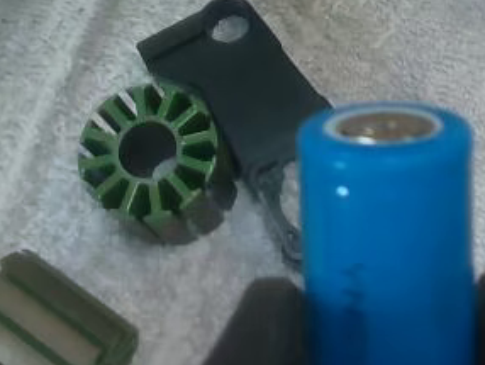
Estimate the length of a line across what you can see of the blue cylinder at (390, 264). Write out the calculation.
True size ≈ 1.5 cm
Edge pixels: (303, 267), (471, 263)
Size in the image = √((471 - 303)² + (267 - 263)²) = 168 px
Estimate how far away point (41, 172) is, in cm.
33.2
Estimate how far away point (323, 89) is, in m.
0.338
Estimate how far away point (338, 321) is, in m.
0.088
